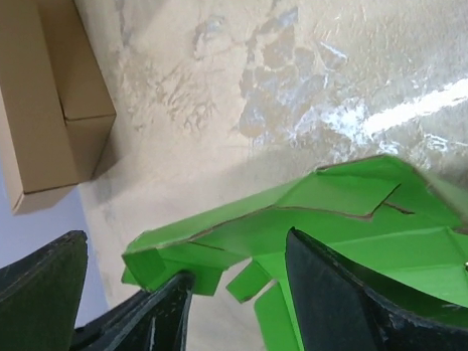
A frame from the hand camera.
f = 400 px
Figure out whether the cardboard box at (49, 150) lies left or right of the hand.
left

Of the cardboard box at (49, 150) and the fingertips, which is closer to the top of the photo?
the cardboard box at (49, 150)

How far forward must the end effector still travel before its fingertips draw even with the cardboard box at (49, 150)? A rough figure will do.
23 cm

